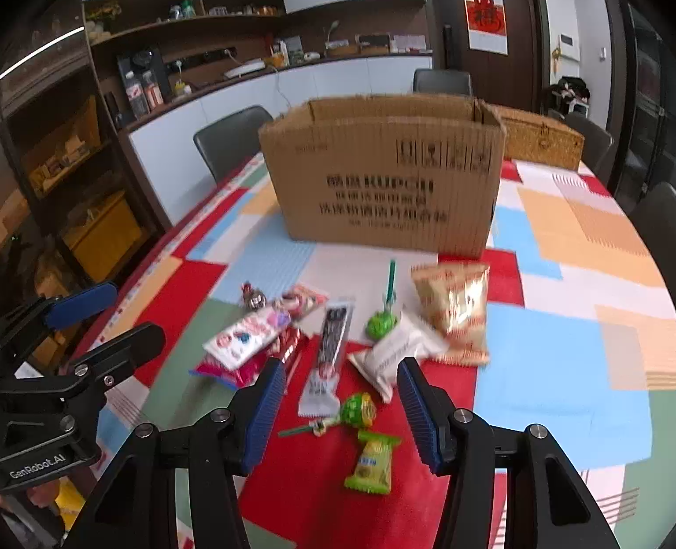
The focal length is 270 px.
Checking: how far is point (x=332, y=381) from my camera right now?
Roughly 0.196 m
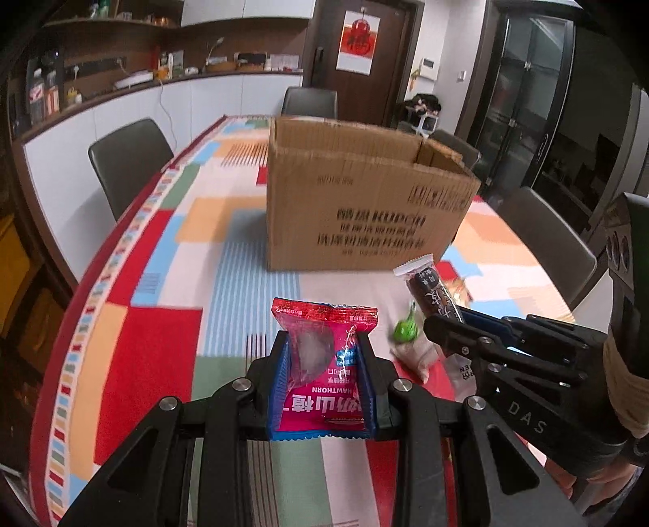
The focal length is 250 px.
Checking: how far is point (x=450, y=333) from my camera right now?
Roughly 0.131 m
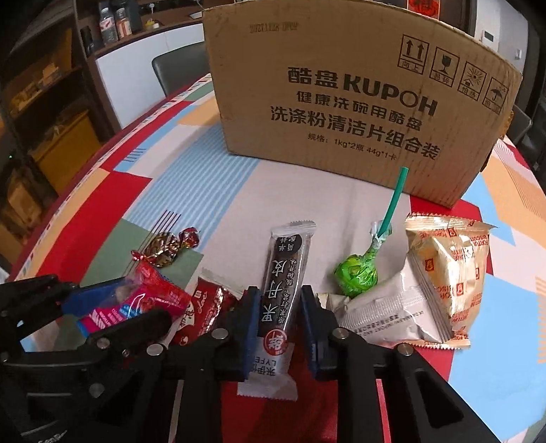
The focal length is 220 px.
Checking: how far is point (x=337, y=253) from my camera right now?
Roughly 0.142 m
